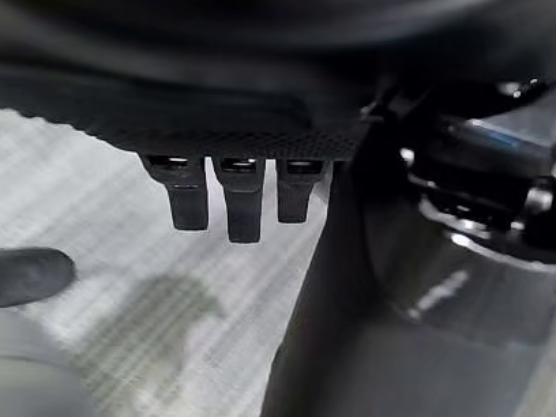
Prompt: If I'm looking through this camera, how far away is the point at <462, 166>?
A. 3.5 cm B. 7.1 cm C. 28.4 cm D. 14.2 cm
Response: B.

Prompt: If I'm looking through this camera, how far away is the point at <237, 211>?
A. 17.1 cm B. 10.9 cm C. 7.0 cm
Response: A.

Prompt: If I'm looking through this camera, how far away is the point at <10, 153>?
A. 58.4 cm B. 120.3 cm
Response: A.

Prompt: If I'm looking through this camera, how far away is the point at <83, 314>?
A. 57.2 cm B. 124.7 cm C. 26.2 cm D. 271.8 cm
Response: A.

Prompt: If I'm looking through this camera, how far away is the point at <346, 195>?
A. 7.9 cm B. 0.8 cm C. 1.7 cm D. 3.7 cm
Response: A.

Prompt: If I'm looking through this camera, how far away is the point at <26, 135>?
A. 105.5 cm B. 33.4 cm C. 59.4 cm D. 18.8 cm
Response: C.

